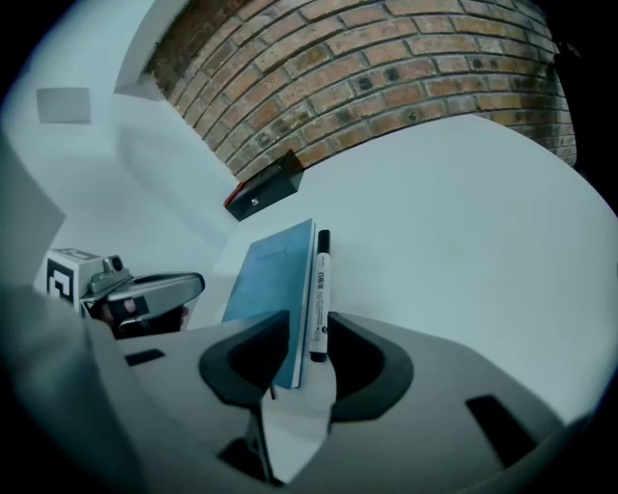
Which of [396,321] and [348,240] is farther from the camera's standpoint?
[348,240]

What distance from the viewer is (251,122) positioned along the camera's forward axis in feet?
1.131

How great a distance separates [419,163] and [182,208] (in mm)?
561

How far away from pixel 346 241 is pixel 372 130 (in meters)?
0.367

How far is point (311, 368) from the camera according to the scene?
0.106 m

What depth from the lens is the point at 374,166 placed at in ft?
0.823

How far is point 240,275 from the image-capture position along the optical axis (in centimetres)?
24.4

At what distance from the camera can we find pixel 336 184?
27.9 cm

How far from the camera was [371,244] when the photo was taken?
0.512 feet

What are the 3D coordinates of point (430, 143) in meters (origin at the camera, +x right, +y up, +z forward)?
(0.243, 0.198, 0.205)

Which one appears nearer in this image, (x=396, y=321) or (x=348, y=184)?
(x=396, y=321)

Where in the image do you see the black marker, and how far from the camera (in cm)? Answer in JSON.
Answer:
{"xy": [320, 280], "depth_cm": 14.6}

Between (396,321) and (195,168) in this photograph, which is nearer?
(396,321)

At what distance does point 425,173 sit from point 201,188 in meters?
0.556

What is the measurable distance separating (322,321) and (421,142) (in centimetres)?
37.3

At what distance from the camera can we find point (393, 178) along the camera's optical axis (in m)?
0.201

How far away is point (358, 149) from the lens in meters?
0.345

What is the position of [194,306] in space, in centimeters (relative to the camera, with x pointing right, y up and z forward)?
(-27.8, -15.6, 28.7)
